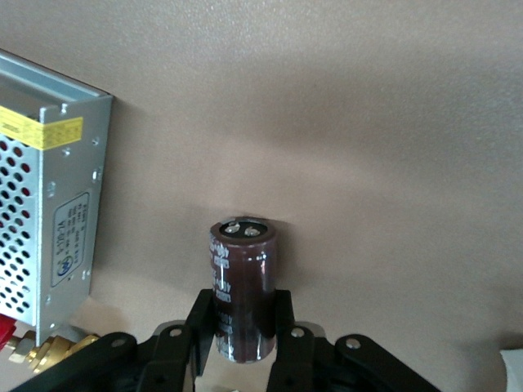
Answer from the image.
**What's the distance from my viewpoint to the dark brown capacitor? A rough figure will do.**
13 centimetres

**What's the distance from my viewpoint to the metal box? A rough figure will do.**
11 centimetres

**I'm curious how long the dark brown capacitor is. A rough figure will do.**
7 centimetres

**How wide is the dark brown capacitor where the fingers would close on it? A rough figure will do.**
3 centimetres

